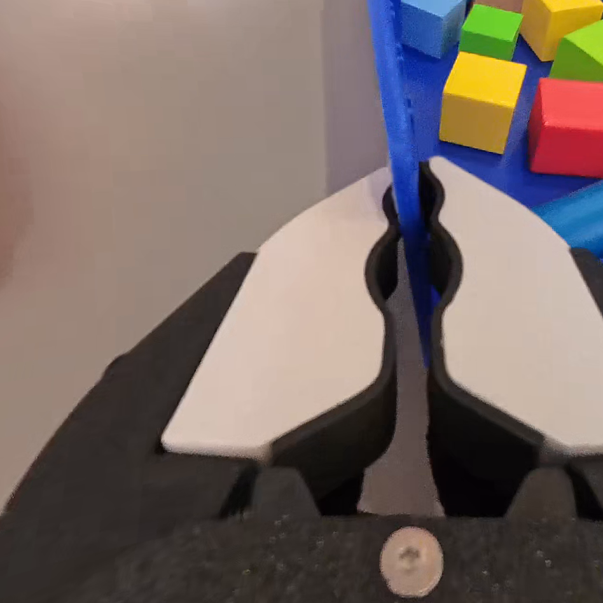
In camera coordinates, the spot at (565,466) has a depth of 61mm.
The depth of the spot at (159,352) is 84mm.
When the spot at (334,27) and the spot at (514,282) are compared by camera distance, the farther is the spot at (334,27).
